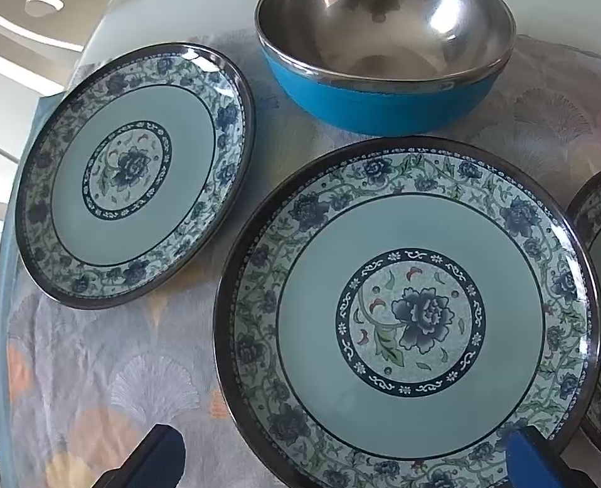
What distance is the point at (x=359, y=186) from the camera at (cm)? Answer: Close to 19.7 centimetres.
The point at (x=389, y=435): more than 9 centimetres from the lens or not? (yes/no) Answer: Yes
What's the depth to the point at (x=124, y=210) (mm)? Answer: That's 223 millimetres.
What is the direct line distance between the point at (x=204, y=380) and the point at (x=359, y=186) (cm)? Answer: My estimate is 12.8 centimetres.
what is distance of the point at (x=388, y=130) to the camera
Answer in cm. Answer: 18.3 centimetres, roughly.
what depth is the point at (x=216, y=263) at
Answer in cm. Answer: Its depth is about 20.7 centimetres.
